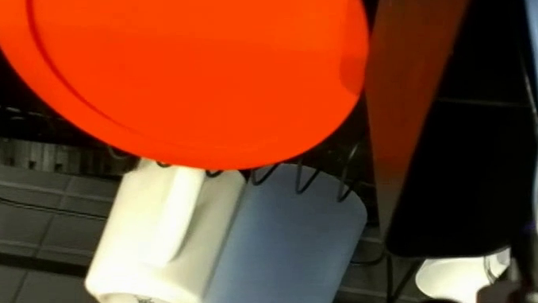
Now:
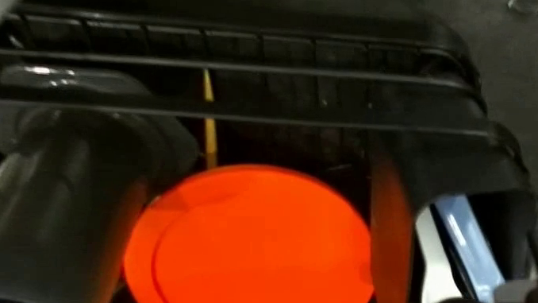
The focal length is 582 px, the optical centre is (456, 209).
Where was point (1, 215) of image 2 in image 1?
out of view
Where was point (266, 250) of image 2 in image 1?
[210, 13]
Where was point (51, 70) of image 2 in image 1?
out of view
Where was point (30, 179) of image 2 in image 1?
out of view
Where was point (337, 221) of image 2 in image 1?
out of view
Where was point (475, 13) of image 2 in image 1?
out of view
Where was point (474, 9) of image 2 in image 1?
out of view
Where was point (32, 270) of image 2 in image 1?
out of view
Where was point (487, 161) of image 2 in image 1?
out of view
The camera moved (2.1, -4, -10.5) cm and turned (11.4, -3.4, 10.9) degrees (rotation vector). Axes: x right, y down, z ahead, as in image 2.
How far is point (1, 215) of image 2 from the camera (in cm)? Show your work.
Same point in image 1: out of view, so can't triangulate
Estimated depth ≈ 25.5 cm
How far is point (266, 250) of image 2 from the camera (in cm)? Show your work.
Same point in image 1: (210, 13)
Lens distortion: small
With the camera's turn undone = (210, 13) rotated by (-11.4, 3.4, -10.9) degrees = (238, 181)
Shift in y = 181 − 250 = -69 px
Pixels from centre = 181 − 209 = -28 px
Depth = (focal length × move down − pixels from centre × move ahead) / shift = (582 × (-4) − (-28) × (-10.5)) / (-69) = (-2328 − 294) / (-69) = -2622 / (-69) = 38.0 cm
